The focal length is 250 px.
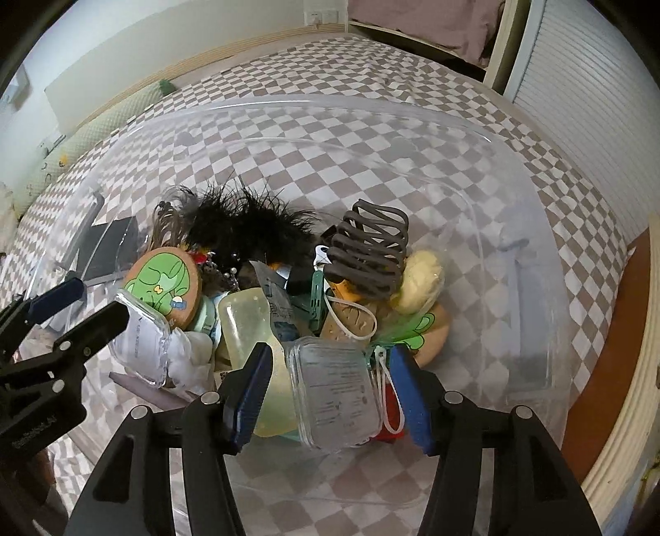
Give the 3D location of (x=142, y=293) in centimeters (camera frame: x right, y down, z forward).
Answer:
(-17.6, 0.9, 19.0)

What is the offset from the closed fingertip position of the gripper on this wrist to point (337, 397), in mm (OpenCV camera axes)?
(2, 32, 14)

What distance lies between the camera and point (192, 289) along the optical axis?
0.198 meters

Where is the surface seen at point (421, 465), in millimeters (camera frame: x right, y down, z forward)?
(95, 194, 209)

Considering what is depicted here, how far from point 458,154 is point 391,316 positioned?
15.45 inches

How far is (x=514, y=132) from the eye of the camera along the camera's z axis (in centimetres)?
43.7

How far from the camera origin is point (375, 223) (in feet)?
0.698

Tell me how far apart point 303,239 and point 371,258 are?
98 mm

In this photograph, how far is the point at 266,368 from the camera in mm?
100

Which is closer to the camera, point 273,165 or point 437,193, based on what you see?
point 437,193

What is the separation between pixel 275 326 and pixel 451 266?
24.5cm

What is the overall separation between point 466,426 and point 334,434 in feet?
0.305

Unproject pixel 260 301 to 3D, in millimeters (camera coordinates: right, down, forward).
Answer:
(-55, 14, 191)

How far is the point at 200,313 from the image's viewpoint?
0.648ft

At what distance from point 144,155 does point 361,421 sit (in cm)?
71.6

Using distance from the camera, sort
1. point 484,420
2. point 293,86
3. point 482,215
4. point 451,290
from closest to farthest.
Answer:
point 484,420 → point 451,290 → point 482,215 → point 293,86

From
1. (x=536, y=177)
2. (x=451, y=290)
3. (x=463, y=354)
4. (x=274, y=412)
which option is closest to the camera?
(x=274, y=412)

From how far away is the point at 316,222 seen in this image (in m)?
0.271

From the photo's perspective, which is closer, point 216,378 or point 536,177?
point 216,378

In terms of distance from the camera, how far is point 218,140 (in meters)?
0.445

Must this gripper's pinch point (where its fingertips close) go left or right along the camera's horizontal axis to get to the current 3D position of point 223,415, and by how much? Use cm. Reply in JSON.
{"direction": "left", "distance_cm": 3.6}

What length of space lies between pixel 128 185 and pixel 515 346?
0.773m

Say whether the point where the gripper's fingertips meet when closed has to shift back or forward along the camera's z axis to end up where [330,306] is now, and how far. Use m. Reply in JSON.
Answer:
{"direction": "forward", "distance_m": 0.076}

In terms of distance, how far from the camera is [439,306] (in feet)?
0.636

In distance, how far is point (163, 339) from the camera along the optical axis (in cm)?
16.2

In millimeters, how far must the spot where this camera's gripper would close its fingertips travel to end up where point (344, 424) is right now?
50

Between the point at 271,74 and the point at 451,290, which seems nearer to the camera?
the point at 451,290
